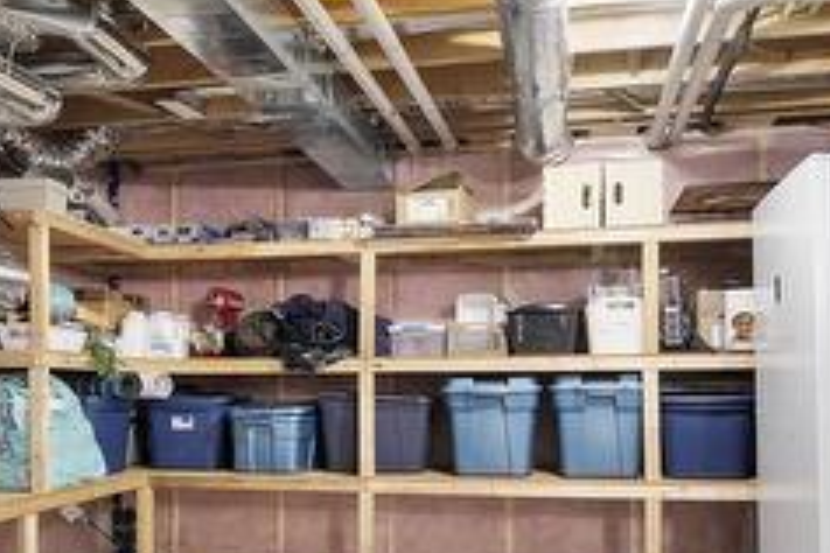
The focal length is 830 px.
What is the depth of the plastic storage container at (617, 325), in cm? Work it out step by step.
Opposite edges: (614, 286), (614, 355)
Actual size ≈ 32.9 cm
Size in pixels = 355 − 286 = 69 px
Depth = focal length × actual size ÷ size in pixels = 830 × 32.9 ÷ 69 = 395.8 cm
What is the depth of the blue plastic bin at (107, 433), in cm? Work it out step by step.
Opposite edges: (94, 395), (122, 471)
Actual size ≈ 40.6 cm
Size in pixels = √((122 − 94)² + (471 − 395)²) = 81 px
Depth = focal length × actual size ÷ size in pixels = 830 × 40.6 ÷ 81 = 416.0 cm
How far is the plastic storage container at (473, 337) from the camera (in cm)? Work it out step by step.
Opposite edges: (446, 339), (506, 339)
Actual size ≈ 30.8 cm
Size in pixels = 506 − 446 = 60 px
Depth = focal length × actual size ÷ size in pixels = 830 × 30.8 ÷ 60 = 426.1 cm
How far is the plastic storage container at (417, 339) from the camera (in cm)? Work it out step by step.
Opposite edges: (387, 339), (446, 339)
Actual size ≈ 30.4 cm
Size in pixels = 446 − 387 = 59 px
Depth = focal length × actual size ÷ size in pixels = 830 × 30.4 ÷ 59 = 427.7 cm
